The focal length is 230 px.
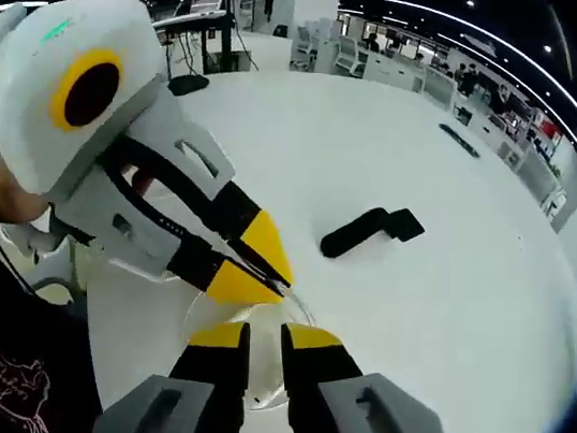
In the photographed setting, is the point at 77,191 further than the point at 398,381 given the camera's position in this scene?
No

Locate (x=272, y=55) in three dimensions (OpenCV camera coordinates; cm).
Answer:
(-9.8, -144.7, 166.5)

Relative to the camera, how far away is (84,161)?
0.060 metres

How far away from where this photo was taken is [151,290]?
138 mm

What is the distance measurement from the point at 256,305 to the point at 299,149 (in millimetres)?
203

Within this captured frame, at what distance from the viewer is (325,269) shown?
17.7 cm

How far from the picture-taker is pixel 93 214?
7.4 centimetres

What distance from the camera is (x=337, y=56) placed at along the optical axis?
2.762 m

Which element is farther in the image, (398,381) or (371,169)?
(371,169)

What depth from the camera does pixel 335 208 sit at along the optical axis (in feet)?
0.731

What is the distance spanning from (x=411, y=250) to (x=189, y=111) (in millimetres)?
379

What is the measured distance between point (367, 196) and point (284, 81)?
418 millimetres

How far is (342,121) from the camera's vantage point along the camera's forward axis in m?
0.373

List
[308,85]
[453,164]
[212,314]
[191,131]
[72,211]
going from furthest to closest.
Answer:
1. [308,85]
2. [453,164]
3. [212,314]
4. [191,131]
5. [72,211]

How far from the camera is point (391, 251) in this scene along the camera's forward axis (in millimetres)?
200

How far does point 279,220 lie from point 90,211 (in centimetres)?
15.1

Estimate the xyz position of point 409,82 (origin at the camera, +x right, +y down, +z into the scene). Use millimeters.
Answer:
(1389, -1499, 1959)
